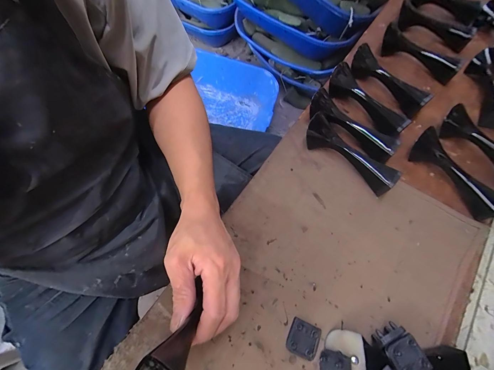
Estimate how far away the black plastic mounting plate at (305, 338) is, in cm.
25.4
